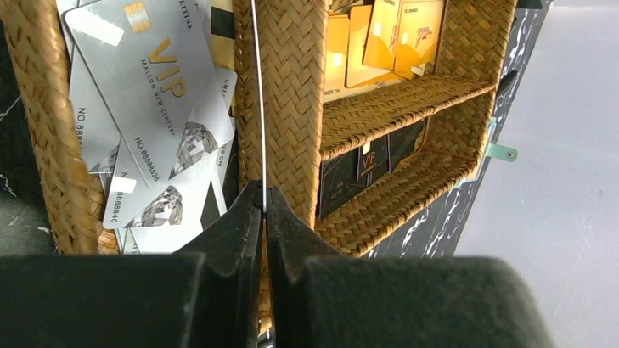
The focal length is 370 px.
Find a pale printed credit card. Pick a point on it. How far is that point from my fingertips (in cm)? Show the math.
Where the fingertips would meet: pixel (263, 191), depth ≈ 14.9 cm
Pale printed credit card: pixel (137, 30), depth ≈ 15.1 cm
Ahead = object depth − fingertip depth = 15.1 − 14.9 = 0.2 cm
Right of the fingertips ≈ -5.2 cm
Down from the fingertips ≈ -6.6 cm
Distance = √(ahead² + right² + down²) = √(0.2² + (-5.2)² + (-6.6)²) = 8.4 cm
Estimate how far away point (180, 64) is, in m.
0.168
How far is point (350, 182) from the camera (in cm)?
29.3
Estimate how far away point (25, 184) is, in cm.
14.7
